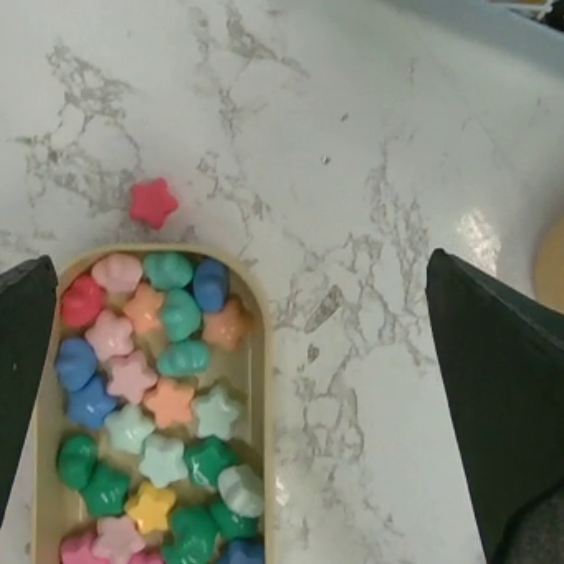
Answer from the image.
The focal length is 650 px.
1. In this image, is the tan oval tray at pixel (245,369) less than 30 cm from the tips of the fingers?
yes
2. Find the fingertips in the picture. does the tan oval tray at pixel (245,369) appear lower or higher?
lower
